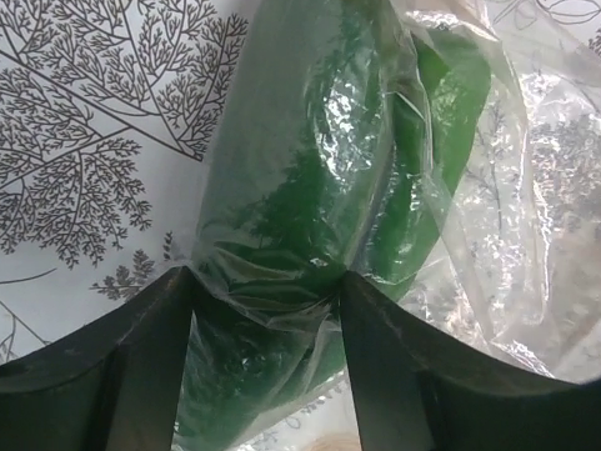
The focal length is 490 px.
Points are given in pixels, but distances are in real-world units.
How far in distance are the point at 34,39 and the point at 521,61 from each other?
0.519 feet

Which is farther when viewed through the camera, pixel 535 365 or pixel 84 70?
pixel 535 365

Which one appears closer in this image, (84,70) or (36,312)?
(84,70)

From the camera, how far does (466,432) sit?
2.19 inches

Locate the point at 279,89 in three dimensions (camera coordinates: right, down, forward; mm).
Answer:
(-5, -33, 119)

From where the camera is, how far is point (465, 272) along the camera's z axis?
0.665 feet

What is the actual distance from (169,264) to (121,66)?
0.07 m

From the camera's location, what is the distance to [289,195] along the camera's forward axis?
12.1 cm

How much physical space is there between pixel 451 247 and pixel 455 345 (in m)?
0.11

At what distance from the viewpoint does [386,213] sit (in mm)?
138

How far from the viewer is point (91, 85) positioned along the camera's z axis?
0.464ft

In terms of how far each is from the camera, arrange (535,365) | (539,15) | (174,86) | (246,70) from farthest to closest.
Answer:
1. (535,365)
2. (539,15)
3. (174,86)
4. (246,70)

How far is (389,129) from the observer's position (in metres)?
0.13

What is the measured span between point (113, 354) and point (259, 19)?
9.2 cm

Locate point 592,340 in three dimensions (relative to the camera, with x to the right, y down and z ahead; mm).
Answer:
(137, 54, 237)

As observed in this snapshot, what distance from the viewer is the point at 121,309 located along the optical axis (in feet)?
0.34

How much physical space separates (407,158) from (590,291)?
0.14 m

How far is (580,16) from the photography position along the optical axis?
0.572 ft

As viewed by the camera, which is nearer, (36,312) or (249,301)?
(249,301)

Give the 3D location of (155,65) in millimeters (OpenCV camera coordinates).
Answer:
(-44, -48, 144)

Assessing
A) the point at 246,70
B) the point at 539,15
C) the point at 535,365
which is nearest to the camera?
the point at 246,70

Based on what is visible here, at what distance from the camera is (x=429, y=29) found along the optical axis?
5.39 inches

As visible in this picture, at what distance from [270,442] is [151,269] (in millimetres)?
97
